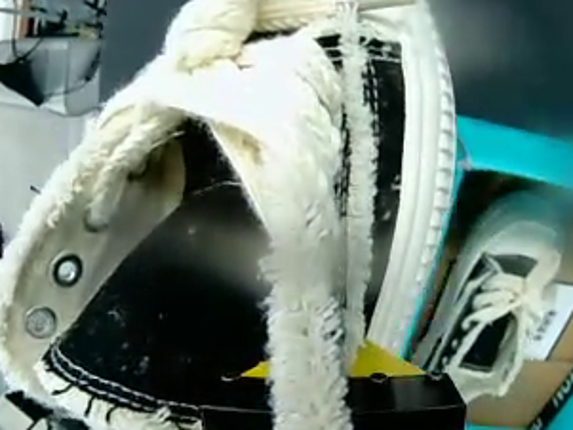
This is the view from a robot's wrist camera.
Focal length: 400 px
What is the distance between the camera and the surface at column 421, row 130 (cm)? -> 10.5 cm
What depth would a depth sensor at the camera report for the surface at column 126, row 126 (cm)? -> 9.3 cm
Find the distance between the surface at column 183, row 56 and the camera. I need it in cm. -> 9.8 cm
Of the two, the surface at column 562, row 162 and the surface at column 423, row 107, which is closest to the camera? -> the surface at column 423, row 107
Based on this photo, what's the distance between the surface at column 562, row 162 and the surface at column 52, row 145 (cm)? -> 172.3 cm
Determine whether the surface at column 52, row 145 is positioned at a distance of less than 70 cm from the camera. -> no
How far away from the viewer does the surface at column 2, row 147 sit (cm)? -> 158.8 cm
